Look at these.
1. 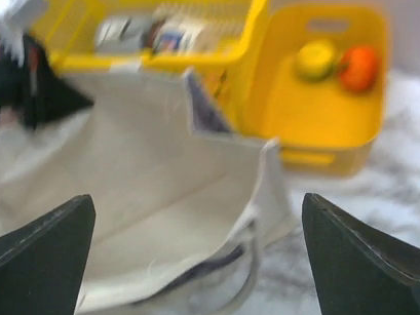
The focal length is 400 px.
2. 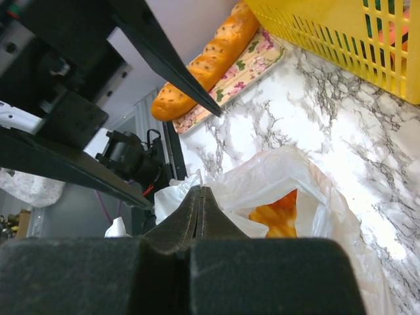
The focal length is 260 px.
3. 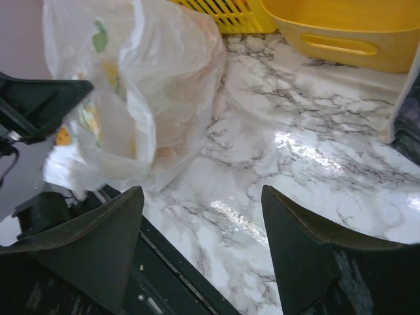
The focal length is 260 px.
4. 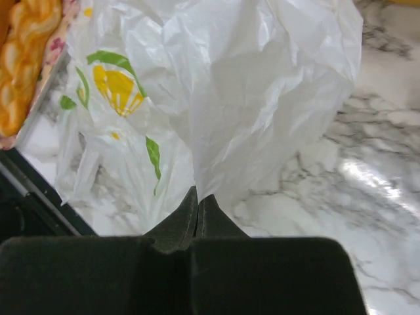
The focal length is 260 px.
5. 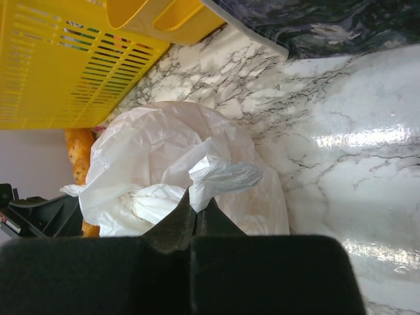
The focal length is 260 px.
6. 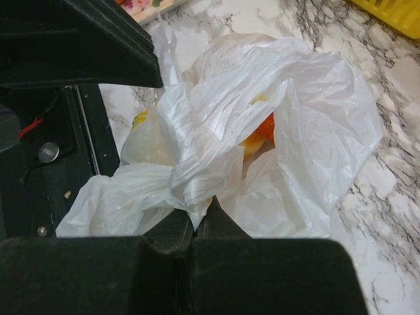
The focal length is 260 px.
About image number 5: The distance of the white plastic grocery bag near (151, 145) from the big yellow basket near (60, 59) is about 28 centimetres.
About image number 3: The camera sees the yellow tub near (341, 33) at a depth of 25 centimetres.
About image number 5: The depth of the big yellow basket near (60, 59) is 38 centimetres.
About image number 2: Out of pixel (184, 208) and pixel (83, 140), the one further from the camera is pixel (83, 140).
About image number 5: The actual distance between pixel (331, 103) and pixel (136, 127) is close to 18 centimetres.
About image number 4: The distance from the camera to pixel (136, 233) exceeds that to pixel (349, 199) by 8 centimetres.
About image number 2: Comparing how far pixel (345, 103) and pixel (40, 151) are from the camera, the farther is pixel (345, 103).
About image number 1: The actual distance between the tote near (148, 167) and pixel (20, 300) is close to 47 centimetres.
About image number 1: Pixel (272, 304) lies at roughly 58 centimetres from the camera.
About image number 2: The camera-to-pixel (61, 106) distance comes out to 18 centimetres.
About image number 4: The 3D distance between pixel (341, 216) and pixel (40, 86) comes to 43 centimetres.
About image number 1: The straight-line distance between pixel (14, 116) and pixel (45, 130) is 4 centimetres.
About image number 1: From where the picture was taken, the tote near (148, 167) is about 56 centimetres away.
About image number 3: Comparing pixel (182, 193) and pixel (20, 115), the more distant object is pixel (182, 193).
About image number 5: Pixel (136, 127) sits 23 centimetres from the camera.
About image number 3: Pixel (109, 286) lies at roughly 10 centimetres from the camera.
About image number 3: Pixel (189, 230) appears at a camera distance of 43 centimetres.
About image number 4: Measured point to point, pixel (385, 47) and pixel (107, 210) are 37 centimetres apart.
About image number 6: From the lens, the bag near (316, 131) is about 14 centimetres away.
